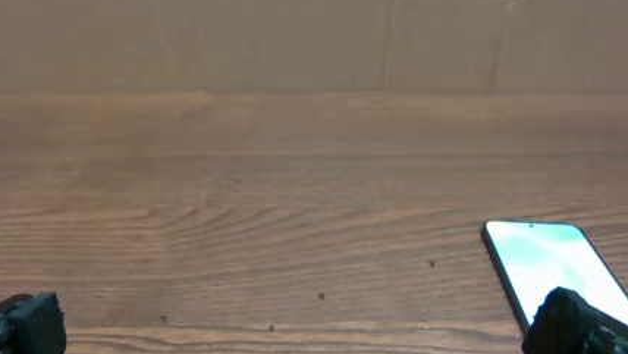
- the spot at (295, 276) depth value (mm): 342
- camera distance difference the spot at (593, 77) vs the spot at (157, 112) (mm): 93
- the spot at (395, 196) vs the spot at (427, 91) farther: spot at (427, 91)
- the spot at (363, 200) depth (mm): 426
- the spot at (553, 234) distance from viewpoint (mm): 384
